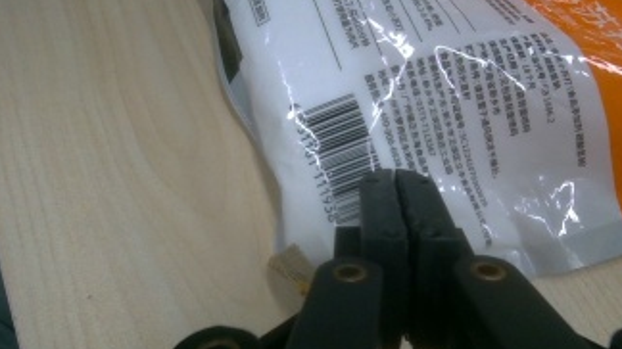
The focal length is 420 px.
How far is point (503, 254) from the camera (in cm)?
12.6
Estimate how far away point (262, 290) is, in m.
0.123
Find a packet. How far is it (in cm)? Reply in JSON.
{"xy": [534, 73], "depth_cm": 12.9}
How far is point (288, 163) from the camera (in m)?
0.125
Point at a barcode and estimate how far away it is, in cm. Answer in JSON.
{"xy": [333, 119], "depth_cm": 12.4}
